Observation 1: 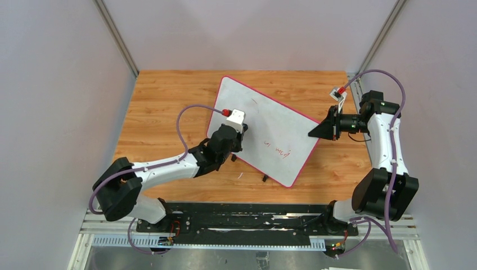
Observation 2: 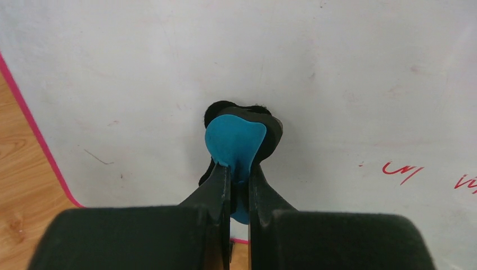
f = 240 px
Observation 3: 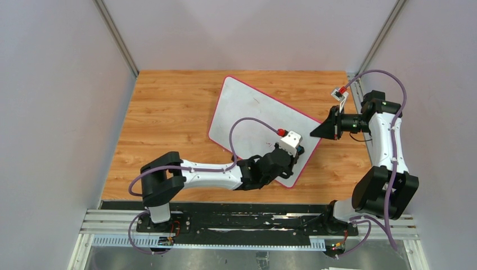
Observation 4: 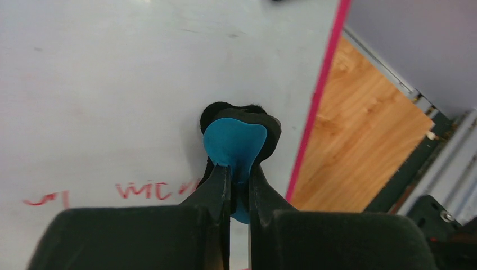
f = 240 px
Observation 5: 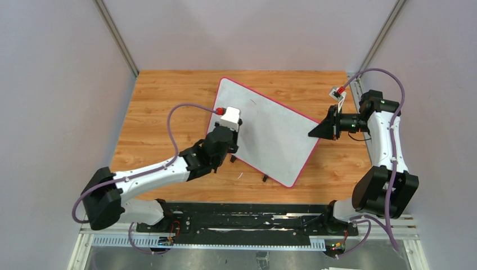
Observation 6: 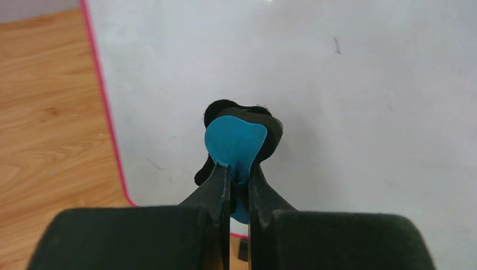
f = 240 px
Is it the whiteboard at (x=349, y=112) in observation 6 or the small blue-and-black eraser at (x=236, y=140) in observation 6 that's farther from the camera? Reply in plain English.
The whiteboard is further.
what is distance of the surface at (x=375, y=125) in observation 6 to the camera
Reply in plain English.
About 192 mm.
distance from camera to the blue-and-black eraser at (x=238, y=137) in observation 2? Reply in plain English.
Around 116 mm.
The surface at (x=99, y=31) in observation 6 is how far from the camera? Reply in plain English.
The camera is 191 mm from the surface at (x=99, y=31) in observation 6.
